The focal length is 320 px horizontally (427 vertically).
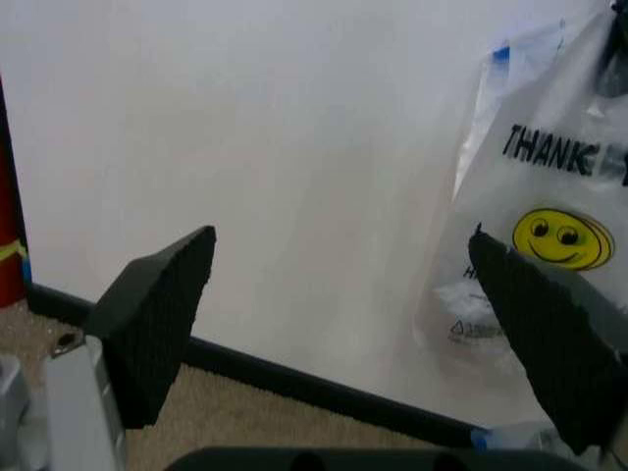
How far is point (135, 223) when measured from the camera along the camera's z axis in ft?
1.662

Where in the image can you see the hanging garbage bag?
(535, 245)

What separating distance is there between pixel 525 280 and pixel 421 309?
1.203ft

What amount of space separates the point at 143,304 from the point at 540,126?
0.450 m

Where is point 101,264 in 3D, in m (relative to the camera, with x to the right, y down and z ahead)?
(-0.363, 0.037, 0.538)

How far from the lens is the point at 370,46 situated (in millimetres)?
399

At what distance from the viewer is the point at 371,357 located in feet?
1.822

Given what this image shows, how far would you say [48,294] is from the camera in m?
0.566

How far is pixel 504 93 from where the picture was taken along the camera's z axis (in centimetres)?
37.1

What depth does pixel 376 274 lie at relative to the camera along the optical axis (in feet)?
1.646

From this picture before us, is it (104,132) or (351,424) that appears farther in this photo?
(351,424)

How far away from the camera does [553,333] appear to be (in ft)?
0.274

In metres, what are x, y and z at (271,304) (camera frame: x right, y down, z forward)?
(-0.072, 0.087, 0.536)

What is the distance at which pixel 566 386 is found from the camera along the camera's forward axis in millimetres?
80

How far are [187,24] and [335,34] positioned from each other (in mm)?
190

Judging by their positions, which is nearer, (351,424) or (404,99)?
(404,99)

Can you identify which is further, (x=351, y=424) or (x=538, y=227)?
(x=351, y=424)

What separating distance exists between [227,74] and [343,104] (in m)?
0.159
